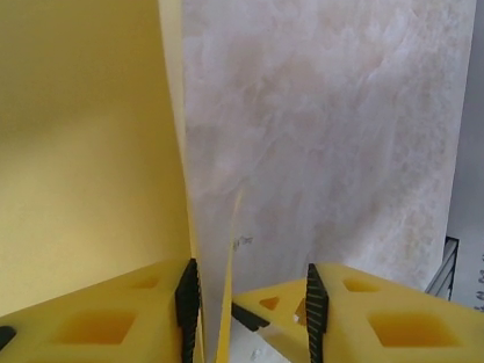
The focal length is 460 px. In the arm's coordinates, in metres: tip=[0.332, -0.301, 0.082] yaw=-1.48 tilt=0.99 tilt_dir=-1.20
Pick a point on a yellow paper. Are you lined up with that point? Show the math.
Yellow paper: pixel (34, 182)
Going straight down, the gripper lands at: (70, 209)
Offset right in the picture ≈ -0.009 m
Offset up in the picture ≈ 0.011 m
Picture right, in the arm's axes = (cos(yaw), sin(yaw)) = (cos(-1.48), sin(-1.48)) = (0.091, -0.996)
Picture up, in the arm's axes = (-sin(yaw), cos(yaw)) = (0.996, 0.091)
Move = offset right * picture right + offset up * picture up = -0.009 * (0.091, -0.996) + 0.011 * (0.996, 0.091) = (0.010, 0.010) m
New position = tip + move = (0.332, -0.301) + (0.010, 0.010) = (0.342, -0.291) m
Length of the move = sqrt(0.010^2 + 0.010^2) = 0.014 m
Lined up (within 0.02 m)? 0.014 < 0.02, so yes
